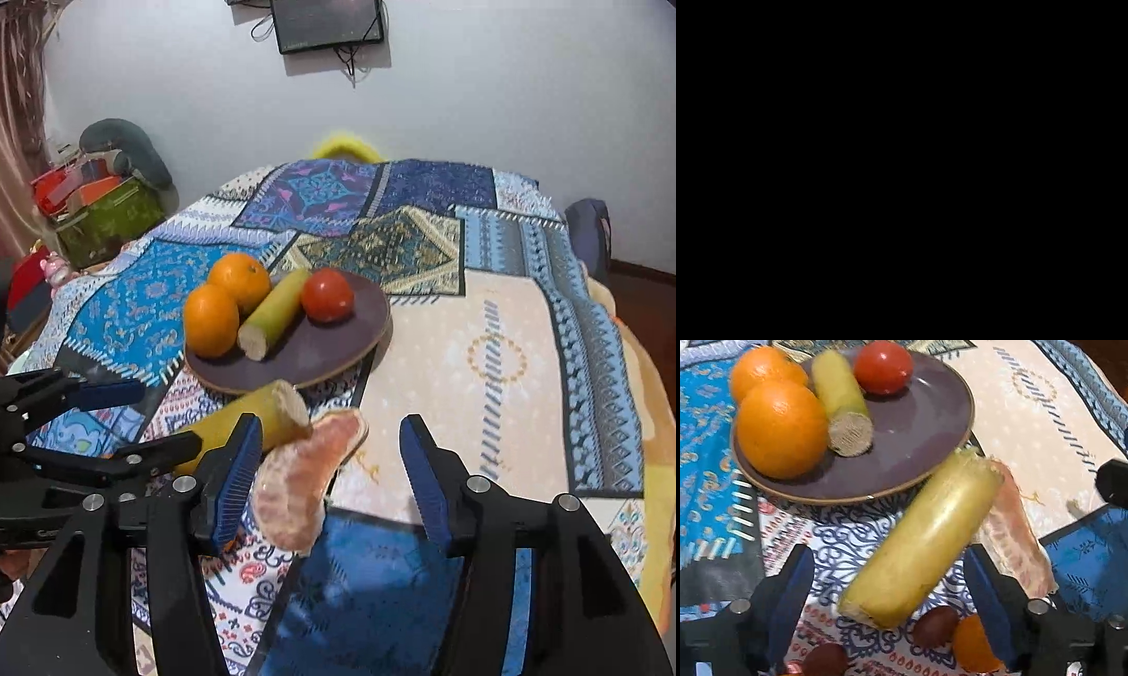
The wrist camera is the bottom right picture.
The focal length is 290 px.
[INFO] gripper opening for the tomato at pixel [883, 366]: 5 centimeters
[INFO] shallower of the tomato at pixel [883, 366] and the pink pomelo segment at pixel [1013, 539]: The pink pomelo segment
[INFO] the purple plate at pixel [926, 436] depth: 21 centimeters
